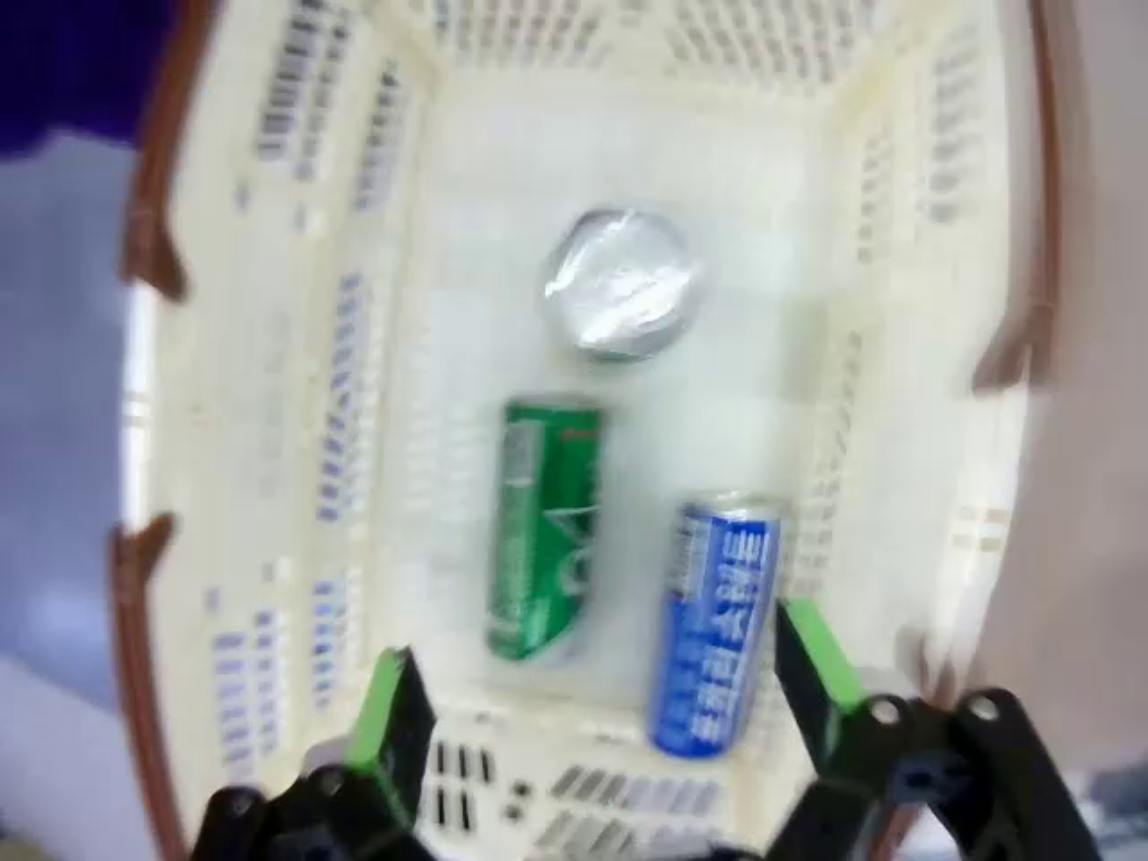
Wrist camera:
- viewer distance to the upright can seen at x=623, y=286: 204 mm.
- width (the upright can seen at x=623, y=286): 51 mm.
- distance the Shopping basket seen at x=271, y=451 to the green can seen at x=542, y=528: 127 mm.
